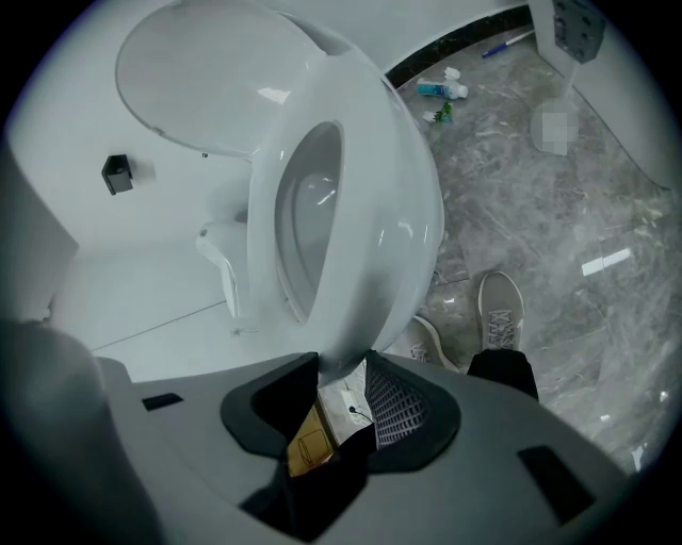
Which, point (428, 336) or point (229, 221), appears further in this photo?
point (229, 221)

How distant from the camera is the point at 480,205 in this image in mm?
333

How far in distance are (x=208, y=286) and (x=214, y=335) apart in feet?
1.536

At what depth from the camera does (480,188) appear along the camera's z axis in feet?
1.061

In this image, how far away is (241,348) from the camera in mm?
1376

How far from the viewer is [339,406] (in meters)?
0.860

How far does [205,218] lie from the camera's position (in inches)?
37.53

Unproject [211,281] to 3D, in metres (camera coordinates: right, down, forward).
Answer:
(-1.229, 0.070, 1.274)

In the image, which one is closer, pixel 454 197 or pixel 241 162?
pixel 454 197

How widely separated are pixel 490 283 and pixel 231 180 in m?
1.230

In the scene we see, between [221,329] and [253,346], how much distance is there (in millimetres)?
368

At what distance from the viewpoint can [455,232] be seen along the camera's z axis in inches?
15.65

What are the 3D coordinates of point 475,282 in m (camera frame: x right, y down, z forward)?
(0.371, 0.023, 0.369)

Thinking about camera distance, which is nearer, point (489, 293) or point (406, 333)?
point (489, 293)

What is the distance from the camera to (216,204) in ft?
2.875

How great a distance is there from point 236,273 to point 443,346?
1.034 metres

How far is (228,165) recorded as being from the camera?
630 millimetres
